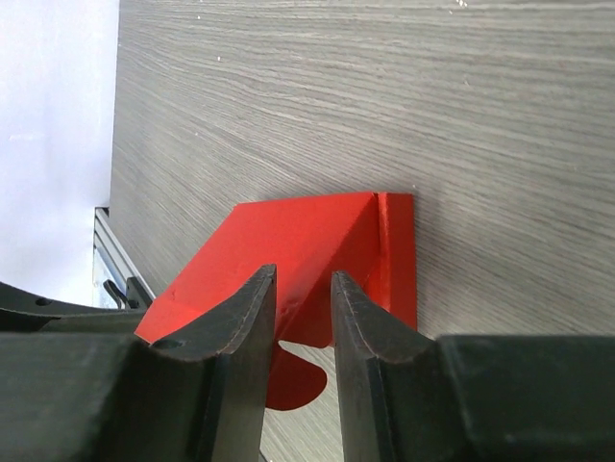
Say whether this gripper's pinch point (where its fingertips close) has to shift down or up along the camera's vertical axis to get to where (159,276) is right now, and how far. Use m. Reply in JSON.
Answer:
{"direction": "down", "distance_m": 0.037}

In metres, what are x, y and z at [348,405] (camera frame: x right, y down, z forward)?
(0.009, 0.039, 0.083)

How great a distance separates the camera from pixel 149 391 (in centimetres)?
4.0

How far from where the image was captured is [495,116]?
0.153 meters

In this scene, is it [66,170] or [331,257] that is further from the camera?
[66,170]

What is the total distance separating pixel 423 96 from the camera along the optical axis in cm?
17.7

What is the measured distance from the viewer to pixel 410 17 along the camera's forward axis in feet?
0.584

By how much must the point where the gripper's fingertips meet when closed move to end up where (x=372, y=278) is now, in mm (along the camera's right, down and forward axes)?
(33, 5, 30)

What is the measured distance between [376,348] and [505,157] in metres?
0.117

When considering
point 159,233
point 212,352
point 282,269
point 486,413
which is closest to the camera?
point 486,413

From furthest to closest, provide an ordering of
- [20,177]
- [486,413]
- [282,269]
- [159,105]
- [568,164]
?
[20,177]
[159,105]
[282,269]
[568,164]
[486,413]

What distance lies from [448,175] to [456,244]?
3.2cm

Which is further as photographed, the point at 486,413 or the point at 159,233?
the point at 159,233

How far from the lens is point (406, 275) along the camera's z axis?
181 millimetres

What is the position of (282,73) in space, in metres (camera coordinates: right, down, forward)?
(-0.018, -0.106, 0.253)

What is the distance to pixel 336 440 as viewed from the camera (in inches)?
9.39

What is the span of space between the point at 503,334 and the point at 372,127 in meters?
0.118

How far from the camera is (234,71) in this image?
295 mm

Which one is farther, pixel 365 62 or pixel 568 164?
pixel 365 62

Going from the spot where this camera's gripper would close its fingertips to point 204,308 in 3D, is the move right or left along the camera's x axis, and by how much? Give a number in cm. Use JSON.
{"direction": "left", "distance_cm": 4.9}

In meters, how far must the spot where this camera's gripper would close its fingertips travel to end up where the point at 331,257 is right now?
0.017

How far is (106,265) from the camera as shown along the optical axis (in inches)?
24.75

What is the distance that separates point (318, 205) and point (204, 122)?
193 millimetres

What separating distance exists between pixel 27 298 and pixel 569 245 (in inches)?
12.19

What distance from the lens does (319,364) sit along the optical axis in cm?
24.6

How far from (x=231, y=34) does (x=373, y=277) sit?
23.1 centimetres

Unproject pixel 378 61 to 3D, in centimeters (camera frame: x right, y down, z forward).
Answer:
(3.6, -8.8, 19.4)
